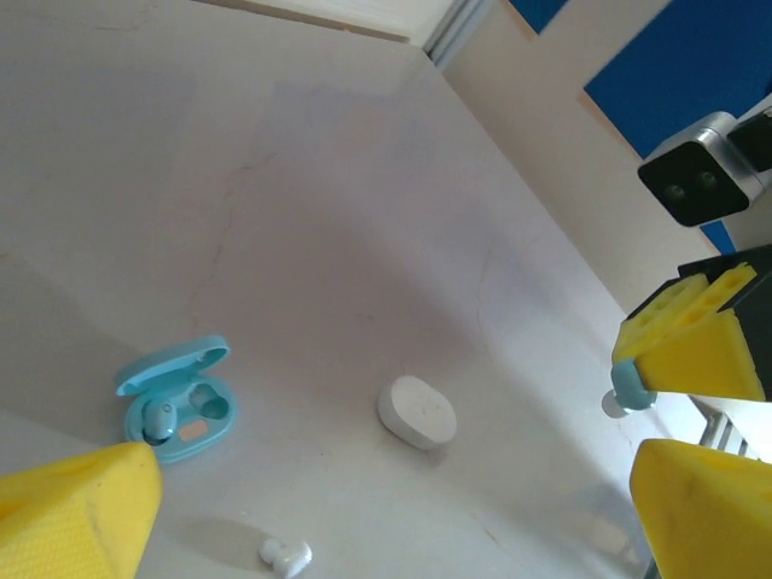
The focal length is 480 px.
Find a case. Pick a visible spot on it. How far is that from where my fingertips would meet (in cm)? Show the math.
Where the fingertips would meet: at (394, 465), depth: about 9.4 cm
Case: at (180, 403), depth: about 25.7 cm
Forward = object depth - fingertip depth = 25.7 - 9.4 = 16.3 cm
Right of the fingertips: about -11.4 cm
Down from the fingertips: about 2.8 cm
Total distance = sqrt(forward^2 + right^2 + down^2) = sqrt(16.3^2 + (-11.4)^2 + 2.8^2) = 20.1 cm
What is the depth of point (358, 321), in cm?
38.4
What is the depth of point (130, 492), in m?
0.085
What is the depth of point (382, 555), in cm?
29.1
